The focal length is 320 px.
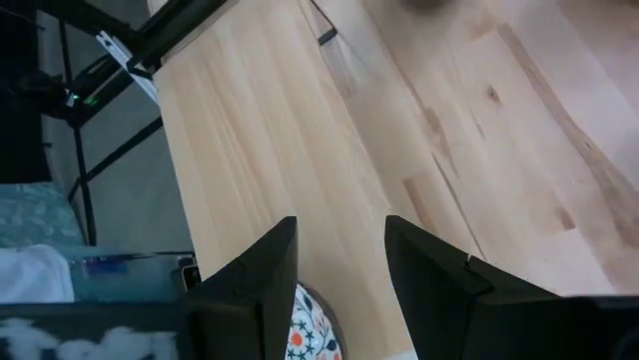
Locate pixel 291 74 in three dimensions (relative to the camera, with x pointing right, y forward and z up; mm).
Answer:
(-24, 294, 94)

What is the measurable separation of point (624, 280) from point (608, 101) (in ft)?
0.540

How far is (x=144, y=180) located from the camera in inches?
68.80

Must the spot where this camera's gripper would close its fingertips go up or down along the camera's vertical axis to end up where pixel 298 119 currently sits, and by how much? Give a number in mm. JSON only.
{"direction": "up", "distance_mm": 70}

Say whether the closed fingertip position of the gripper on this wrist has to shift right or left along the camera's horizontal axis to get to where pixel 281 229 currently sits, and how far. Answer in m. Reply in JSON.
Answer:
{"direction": "left", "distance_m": 0.021}

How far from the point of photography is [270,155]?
0.969 ft

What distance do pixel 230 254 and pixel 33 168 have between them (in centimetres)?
246.2

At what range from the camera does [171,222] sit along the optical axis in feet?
5.277

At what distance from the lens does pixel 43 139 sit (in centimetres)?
228.0

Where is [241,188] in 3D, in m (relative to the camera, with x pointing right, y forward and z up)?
(-0.072, 0.306, -0.010)

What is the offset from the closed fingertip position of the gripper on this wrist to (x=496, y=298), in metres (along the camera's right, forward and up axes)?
(0.021, -0.052, -0.003)

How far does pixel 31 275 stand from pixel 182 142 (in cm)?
53.4

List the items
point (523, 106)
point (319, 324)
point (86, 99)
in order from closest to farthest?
point (319, 324) < point (523, 106) < point (86, 99)

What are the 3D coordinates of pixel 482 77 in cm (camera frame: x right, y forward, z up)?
(18.3, 35.9, 11.1)

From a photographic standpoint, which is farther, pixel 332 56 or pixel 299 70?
pixel 332 56

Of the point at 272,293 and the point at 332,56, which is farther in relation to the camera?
the point at 332,56

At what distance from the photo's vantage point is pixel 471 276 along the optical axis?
6.5 cm

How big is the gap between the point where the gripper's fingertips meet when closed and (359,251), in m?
0.146

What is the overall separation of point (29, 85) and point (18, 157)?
192.0cm

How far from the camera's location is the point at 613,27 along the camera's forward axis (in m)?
0.310

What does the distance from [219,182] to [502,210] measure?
291 millimetres

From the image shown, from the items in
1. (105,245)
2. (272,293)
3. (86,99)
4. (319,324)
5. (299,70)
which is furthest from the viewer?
(105,245)

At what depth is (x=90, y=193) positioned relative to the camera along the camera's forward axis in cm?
198.1

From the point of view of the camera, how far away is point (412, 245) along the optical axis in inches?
3.24

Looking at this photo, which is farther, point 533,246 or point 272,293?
point 533,246

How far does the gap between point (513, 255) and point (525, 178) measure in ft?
0.259

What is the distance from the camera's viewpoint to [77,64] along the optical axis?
225.5 centimetres
